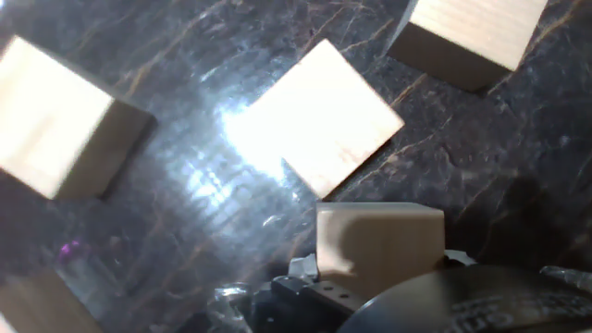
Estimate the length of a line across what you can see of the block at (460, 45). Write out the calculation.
Actual size: about 7.4 cm
Endpoints: (388, 45), (526, 45)
Size in pixels = 526 - 388 = 138 px
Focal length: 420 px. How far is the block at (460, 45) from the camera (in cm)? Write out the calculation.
Distance = focal length * actual size / size in pixels = 420 * 7.4 / 138 = 22.5 cm
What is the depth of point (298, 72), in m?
0.215
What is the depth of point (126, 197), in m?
0.268
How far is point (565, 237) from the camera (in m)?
0.272
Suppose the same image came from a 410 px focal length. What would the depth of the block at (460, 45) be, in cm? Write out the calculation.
Distance = focal length * actual size / size in pixels = 410 * 7.4 / 138 = 22.0 cm
